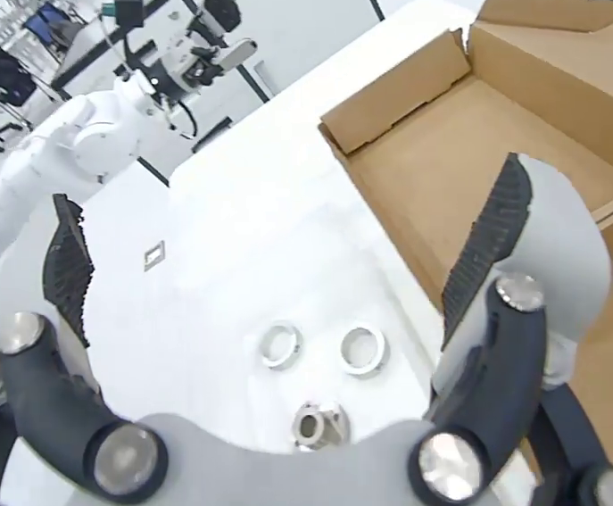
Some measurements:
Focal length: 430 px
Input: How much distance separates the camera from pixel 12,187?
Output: The depth of pixel 12,187 is 52.9 centimeters.
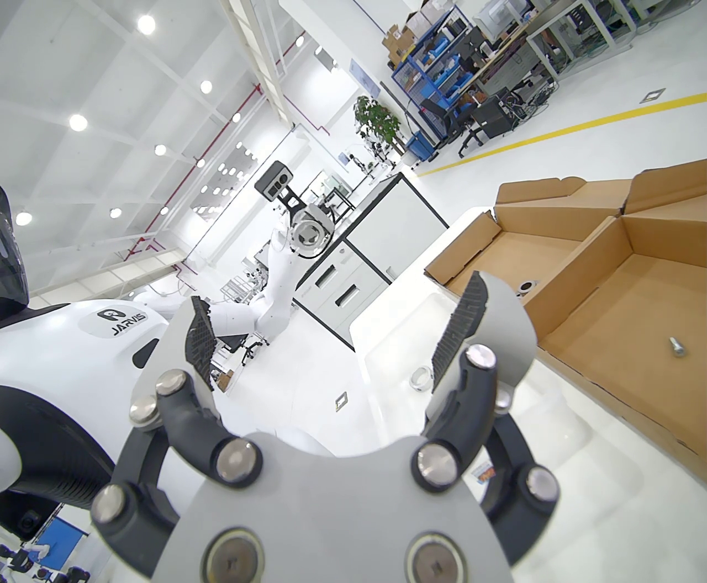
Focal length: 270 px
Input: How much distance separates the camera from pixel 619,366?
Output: The depth of pixel 619,366 is 27.5 centimeters.
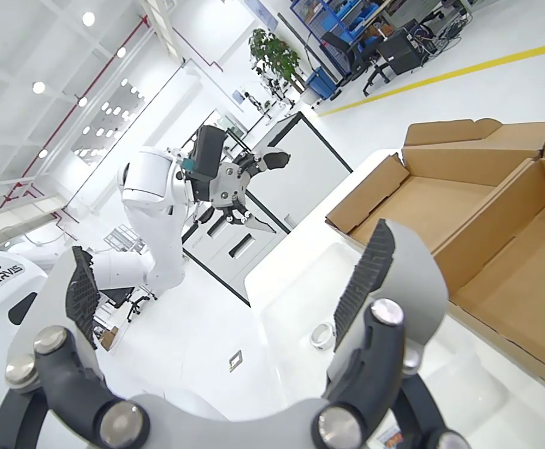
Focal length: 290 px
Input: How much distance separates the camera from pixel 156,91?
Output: The depth of pixel 156,91 is 564.3 centimeters.
